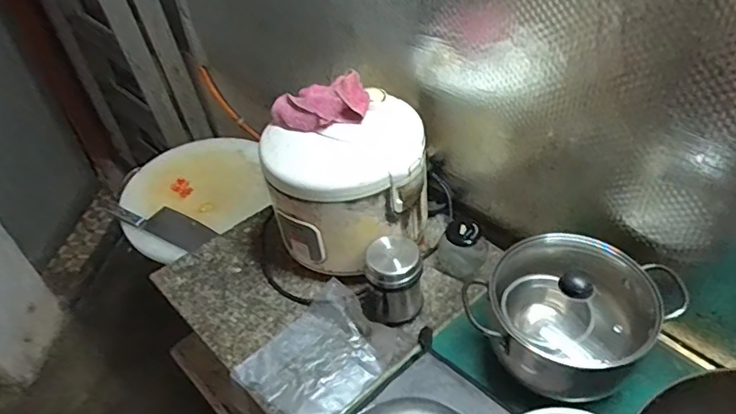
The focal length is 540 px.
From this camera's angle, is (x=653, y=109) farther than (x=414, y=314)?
No

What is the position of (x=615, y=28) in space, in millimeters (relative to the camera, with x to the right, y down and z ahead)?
(295, -214, 623)

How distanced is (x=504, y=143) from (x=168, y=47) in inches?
48.05

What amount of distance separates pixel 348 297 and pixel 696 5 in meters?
0.632

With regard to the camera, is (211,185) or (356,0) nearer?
(356,0)

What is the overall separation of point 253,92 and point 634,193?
3.606 feet

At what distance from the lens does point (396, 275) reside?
31.04 inches

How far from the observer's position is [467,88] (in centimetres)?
87.0

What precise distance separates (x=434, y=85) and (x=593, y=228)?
14.34 inches

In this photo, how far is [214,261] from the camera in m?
1.021

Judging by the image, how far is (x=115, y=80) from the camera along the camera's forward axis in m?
1.985

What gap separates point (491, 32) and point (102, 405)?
174.5 centimetres

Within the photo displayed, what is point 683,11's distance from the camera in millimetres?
554

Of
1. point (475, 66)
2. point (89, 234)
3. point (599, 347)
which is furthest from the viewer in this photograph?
point (89, 234)

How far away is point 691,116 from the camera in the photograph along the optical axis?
23.70 inches

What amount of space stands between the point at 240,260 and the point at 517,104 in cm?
56.5

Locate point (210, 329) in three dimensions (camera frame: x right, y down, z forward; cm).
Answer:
(-25.2, 19.9, 90.0)

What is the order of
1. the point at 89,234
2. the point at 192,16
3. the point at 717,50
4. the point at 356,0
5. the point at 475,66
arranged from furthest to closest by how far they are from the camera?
the point at 89,234 → the point at 192,16 → the point at 356,0 → the point at 475,66 → the point at 717,50

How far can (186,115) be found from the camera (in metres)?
1.861

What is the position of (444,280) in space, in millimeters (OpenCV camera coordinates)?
(134, 129, 930)

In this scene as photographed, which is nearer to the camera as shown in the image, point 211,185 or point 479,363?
point 479,363

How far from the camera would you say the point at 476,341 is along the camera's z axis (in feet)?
2.632

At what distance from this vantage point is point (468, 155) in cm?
96.2
